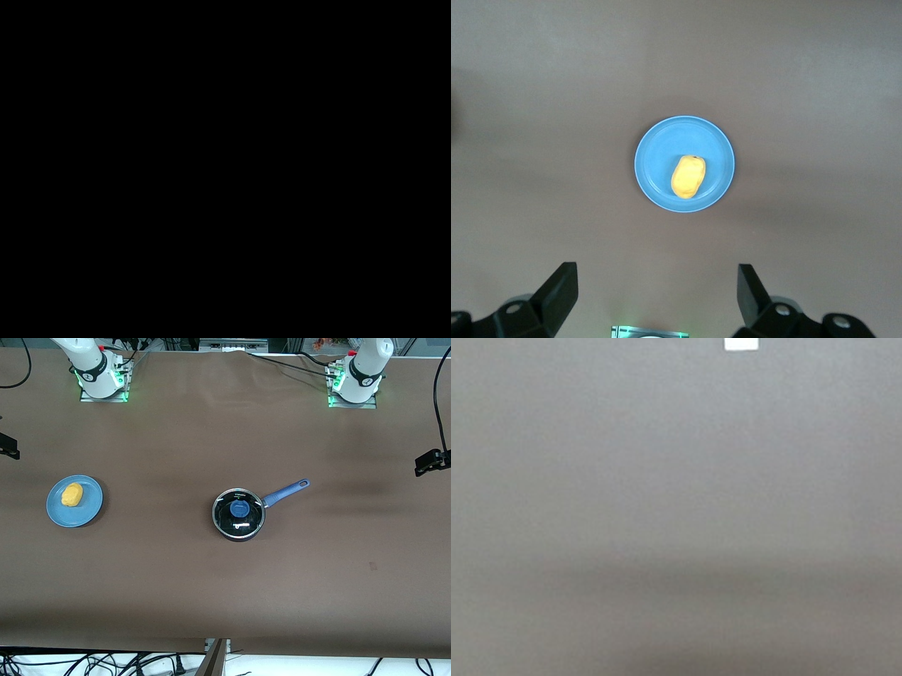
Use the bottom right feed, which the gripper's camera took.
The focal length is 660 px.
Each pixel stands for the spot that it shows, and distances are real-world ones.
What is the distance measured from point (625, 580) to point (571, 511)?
71 millimetres

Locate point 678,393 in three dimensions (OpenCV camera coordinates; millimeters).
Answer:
(3, -88, 519)

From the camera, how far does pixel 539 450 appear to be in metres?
0.537

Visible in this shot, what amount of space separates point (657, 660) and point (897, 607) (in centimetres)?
20.4

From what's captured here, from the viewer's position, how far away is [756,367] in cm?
51.1

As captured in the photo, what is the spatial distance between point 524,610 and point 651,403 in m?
0.201

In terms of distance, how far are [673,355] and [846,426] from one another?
0.478 feet

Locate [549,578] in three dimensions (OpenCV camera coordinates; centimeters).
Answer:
(-10.3, 6.0, 54.9)

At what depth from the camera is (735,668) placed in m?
0.541

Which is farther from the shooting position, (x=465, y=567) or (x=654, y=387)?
(x=465, y=567)

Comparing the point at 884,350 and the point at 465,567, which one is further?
the point at 465,567

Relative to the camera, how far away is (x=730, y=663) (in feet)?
1.776

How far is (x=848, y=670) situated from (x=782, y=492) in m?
0.160

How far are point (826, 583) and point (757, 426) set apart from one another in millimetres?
139

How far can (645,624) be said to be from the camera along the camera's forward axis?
545 mm

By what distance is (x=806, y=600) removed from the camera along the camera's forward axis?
52.8cm

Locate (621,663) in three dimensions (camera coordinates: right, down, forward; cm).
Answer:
(-4.6, 13.2, 55.2)

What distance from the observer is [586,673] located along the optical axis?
1.824 ft

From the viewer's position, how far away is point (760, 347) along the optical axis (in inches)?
20.02

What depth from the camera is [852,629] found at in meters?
0.526
